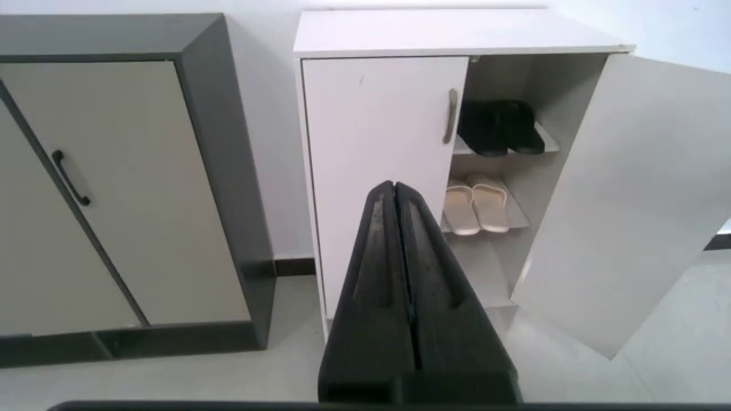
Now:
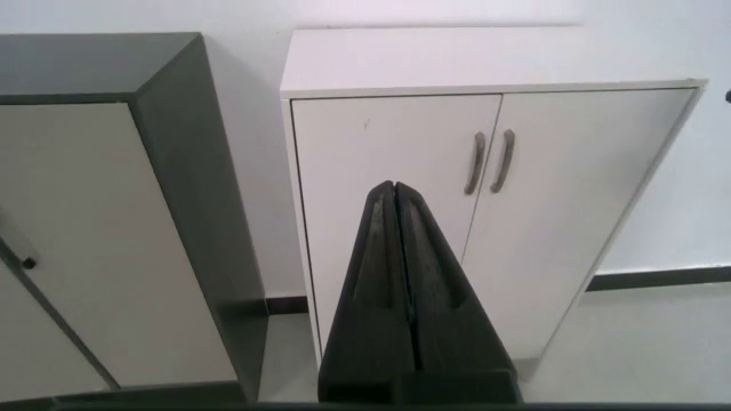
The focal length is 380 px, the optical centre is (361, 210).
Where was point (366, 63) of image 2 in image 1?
[361, 34]
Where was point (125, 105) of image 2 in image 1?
[171, 63]
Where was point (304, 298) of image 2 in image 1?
[311, 260]
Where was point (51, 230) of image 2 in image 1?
[106, 171]
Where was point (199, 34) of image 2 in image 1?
[222, 15]
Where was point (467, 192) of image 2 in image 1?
[445, 141]
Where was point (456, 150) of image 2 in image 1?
[434, 104]
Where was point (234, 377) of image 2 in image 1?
[249, 318]
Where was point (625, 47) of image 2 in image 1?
[579, 24]
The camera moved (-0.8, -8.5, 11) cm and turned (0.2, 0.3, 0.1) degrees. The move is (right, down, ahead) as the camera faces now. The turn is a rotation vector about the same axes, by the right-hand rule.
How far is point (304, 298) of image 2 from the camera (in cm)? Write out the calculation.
Match in image 1: (311, 260)
Lens distortion: small
Corrected for the turn = (311, 260) rotated by (-0.2, -0.3, -0.1) degrees = (309, 261)
Parallax in y = 261 − 298 = -37 px
Pixels from centre = 261 − 210 = 51 px
Depth = (focal length × move down − pixels from centre × move ahead) ÷ parallax = (380 × (-8.5) − 51 × 11) ÷ (-37) = (-3230 − 561) ÷ (-37) = -3791 ÷ (-37) = 102.5 cm
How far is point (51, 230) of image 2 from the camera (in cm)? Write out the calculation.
Match in image 1: (106, 171)
Lens distortion: small
Corrected for the turn = (106, 171) rotated by (-0.2, -0.3, -0.1) degrees = (103, 173)
Parallax in y = 173 − 230 = -57 px
Pixels from centre = 173 − 210 = -37 px
Depth = (focal length × move down − pixels from centre × move ahead) ÷ parallax = (380 × (-8.5) − (-37) × 11) ÷ (-57) = (-3230 − (-407)) ÷ (-57) = -2823 ÷ (-57) = 49.5 cm
